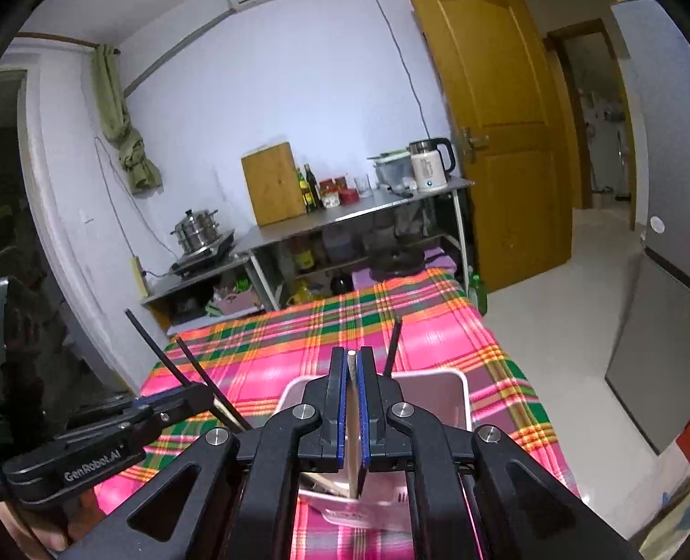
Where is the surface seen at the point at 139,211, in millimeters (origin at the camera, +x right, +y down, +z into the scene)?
(-1264, -425, 1338)

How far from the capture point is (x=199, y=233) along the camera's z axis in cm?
132.7

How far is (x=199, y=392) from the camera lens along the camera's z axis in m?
0.146

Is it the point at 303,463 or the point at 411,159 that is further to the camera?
the point at 411,159

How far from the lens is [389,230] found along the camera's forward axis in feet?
5.150

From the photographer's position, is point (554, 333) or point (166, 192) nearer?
point (554, 333)

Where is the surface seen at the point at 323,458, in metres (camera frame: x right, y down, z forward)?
(-0.006, 0.048, 0.064)

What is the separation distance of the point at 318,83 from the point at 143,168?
47.04 inches

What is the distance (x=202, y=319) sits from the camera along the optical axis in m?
1.412

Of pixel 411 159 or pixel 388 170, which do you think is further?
pixel 388 170

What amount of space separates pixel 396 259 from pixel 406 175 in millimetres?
449

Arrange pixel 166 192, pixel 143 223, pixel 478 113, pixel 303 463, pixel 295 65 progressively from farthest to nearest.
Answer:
pixel 166 192 → pixel 143 223 → pixel 295 65 → pixel 478 113 → pixel 303 463

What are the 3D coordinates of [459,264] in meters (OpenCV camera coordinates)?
(0.617, -0.086, 1.417)

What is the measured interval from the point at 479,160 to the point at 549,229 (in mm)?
711

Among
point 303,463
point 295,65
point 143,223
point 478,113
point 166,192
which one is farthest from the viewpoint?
point 166,192

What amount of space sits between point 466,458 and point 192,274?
147.5 cm

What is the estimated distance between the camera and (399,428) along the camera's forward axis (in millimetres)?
72

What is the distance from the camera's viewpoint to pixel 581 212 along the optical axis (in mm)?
2111

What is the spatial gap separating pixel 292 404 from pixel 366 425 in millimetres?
170

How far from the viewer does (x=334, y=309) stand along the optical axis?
593mm

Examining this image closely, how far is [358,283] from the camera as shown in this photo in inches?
58.64

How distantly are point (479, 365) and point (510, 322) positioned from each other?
1196 mm

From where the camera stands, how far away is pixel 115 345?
3.410ft
